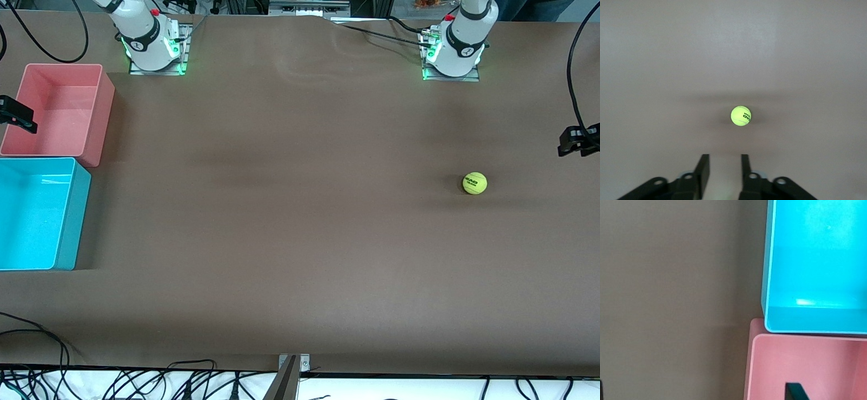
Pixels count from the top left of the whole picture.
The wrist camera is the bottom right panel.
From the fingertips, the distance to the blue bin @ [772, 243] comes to 321 millimetres.
